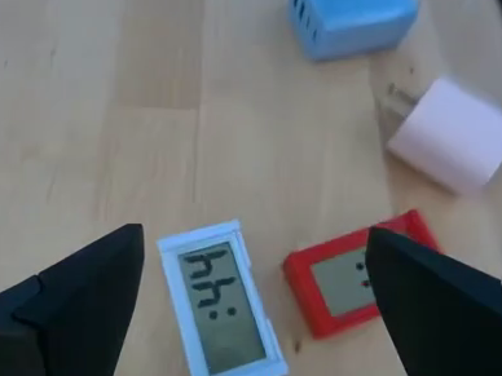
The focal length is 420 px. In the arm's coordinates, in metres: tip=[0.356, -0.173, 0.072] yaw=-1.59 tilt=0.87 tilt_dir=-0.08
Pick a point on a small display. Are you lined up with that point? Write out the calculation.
Small display: at (221, 309)
Going straight down, the gripper lands at: (225, 306)
Gap right in the picture ≈ -0.001 m
Gap up in the picture ≈ -0.001 m
Picture right, in the arm's axes = (cos(yaw), sin(yaw)) = (cos(-1.59), sin(-1.59)) = (-0.019, -1.000)
Picture up, in the arm's axes = (-sin(yaw), cos(yaw)) = (1.000, -0.019)
Move = gap right × picture right + gap up × picture up = -0.001 × (-0.019, -1.000) + (-0.001) × (1.000, -0.019) = (-0.001, 0.001) m
Goal = tip + move = (0.356, -0.173) + (-0.001, 0.001) = (0.355, -0.172) m
Distance to move = √((-0.001)² + 0.001²) = 0.001 m
Lined up (within 0.02 m)? 0.001 < 0.02, so yes
